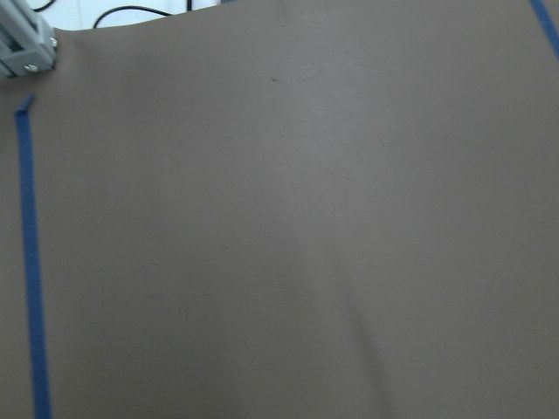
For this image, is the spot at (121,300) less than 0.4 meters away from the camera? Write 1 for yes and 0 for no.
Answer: 1
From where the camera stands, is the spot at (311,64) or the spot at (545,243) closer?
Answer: the spot at (545,243)
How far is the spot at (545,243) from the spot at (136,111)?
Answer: about 0.297 meters
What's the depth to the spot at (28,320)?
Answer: about 0.256 meters
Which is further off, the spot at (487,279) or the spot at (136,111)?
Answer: the spot at (136,111)
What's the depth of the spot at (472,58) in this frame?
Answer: about 0.306 meters
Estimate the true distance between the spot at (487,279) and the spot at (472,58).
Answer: about 0.167 meters
